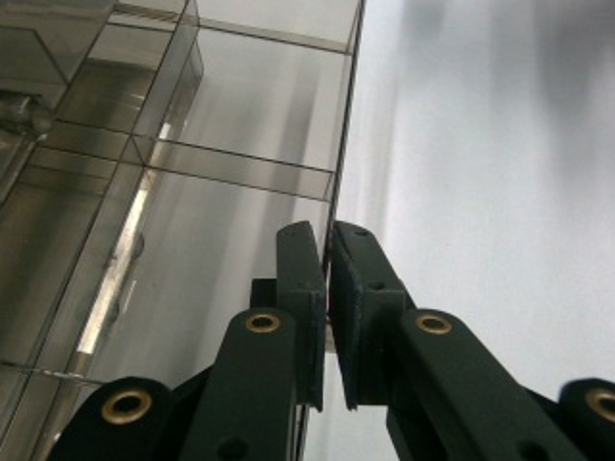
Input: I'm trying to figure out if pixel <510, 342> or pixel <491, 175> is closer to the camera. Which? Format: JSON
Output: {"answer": "pixel <510, 342>"}
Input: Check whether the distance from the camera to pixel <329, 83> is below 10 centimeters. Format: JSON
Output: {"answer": false}
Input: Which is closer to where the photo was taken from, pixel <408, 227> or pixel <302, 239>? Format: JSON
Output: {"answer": "pixel <302, 239>"}
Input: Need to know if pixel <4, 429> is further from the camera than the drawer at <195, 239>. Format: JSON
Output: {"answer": false}
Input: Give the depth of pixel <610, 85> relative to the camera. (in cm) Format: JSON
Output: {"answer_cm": 22.2}
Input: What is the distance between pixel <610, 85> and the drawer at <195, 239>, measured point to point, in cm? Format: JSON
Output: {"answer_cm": 22.3}
